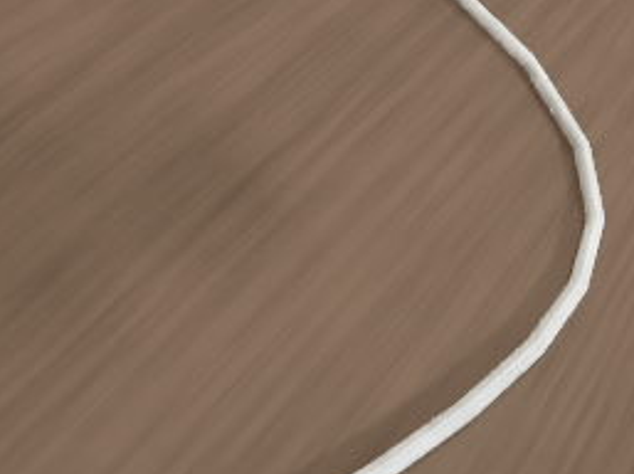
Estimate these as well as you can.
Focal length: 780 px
Prompt: Identify whichever of the surface at (460, 186) and the surface at (117, 280) lies farther from the camera.
Response: the surface at (460, 186)

Prompt: Give me the range from the camera to the surface at (354, 38). A rough figure will do.
Response: 250 millimeters

Prompt: Please determine how far apart the surface at (460, 186) and the surface at (354, 38) are. A rough figure will do.
Response: 63 millimeters

Prompt: Where along the depth axis is the surface at (413, 198), counting from the camera? A rough figure will do.
Response: 220 millimeters

